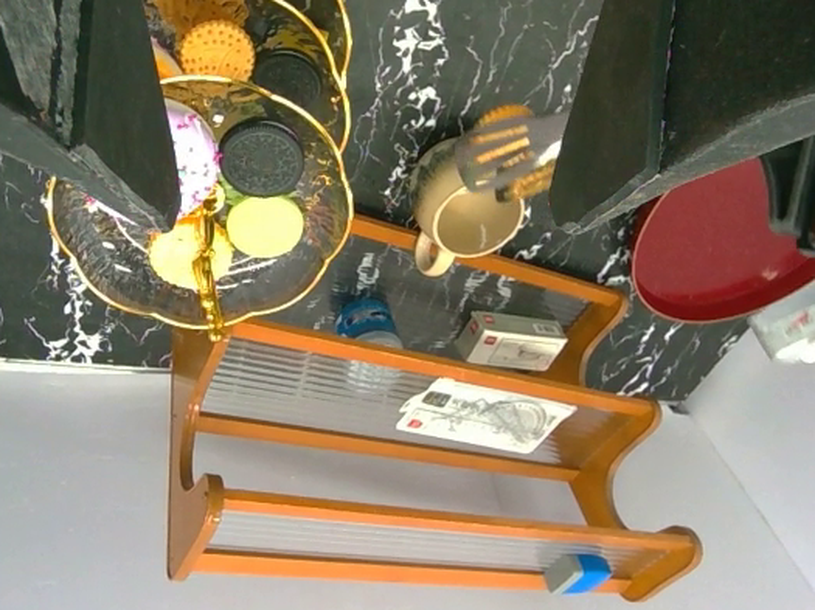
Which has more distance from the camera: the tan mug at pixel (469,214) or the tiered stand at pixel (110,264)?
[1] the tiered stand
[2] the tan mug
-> [2]
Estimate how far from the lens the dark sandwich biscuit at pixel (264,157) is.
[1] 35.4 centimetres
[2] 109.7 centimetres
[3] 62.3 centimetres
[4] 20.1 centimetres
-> [1]
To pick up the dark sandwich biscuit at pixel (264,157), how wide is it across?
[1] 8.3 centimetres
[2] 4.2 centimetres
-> [2]
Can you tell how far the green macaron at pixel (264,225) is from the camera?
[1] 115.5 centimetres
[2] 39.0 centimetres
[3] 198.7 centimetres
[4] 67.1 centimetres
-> [2]
